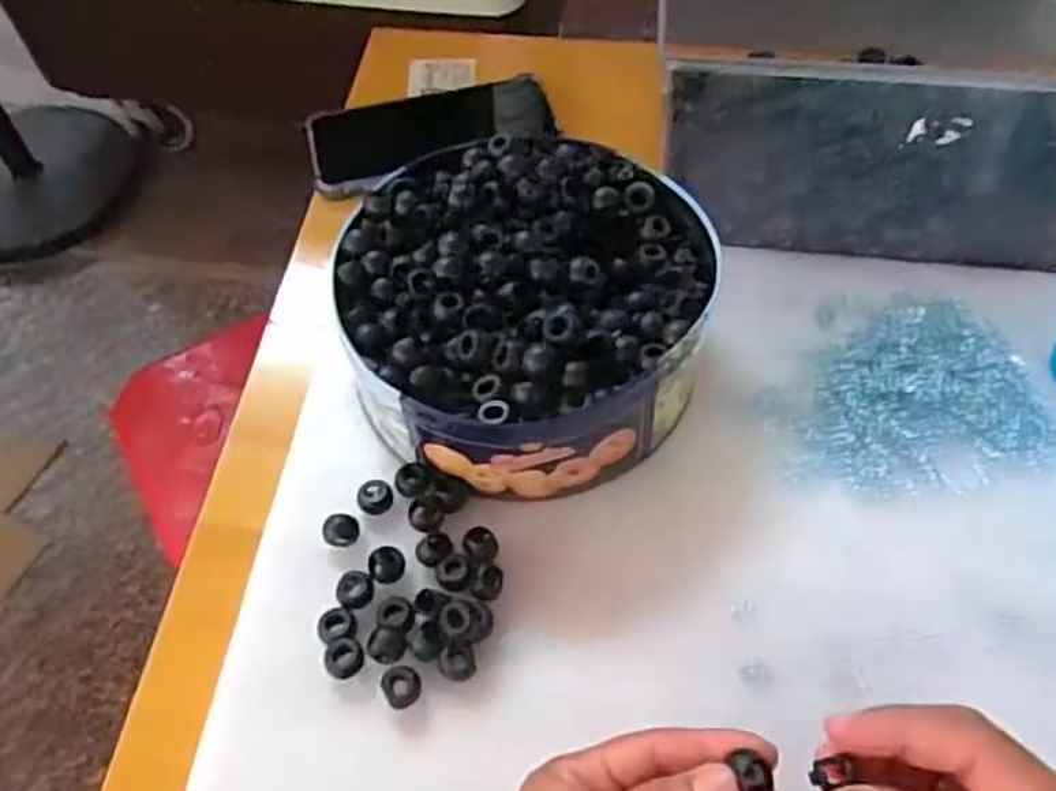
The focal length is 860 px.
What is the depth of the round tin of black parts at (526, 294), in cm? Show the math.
Endpoints: (331, 297), (716, 297)
True size ~ 20.0 cm
Size in pixels = 716 - 331 = 385 px
Distance from the camera = focal length * true size / size in pixels = 860 * 20.0 / 385 = 44.7 cm
